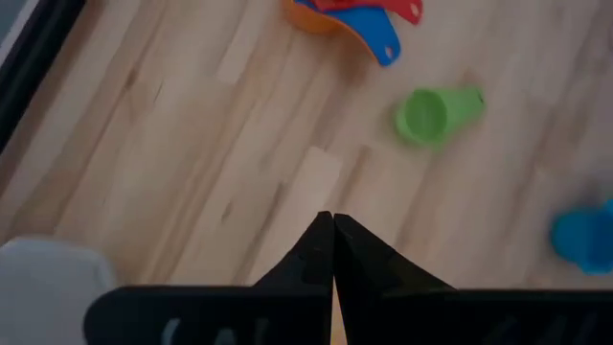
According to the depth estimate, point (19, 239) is 26.7 centimetres from the camera.
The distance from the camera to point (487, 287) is 37.4 centimetres.
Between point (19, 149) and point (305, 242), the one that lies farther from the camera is point (19, 149).
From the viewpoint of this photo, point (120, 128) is 29.4 centimetres away.
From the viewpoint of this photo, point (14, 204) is 27.6 centimetres away.
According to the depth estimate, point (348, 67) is 34.0 centimetres from the camera.
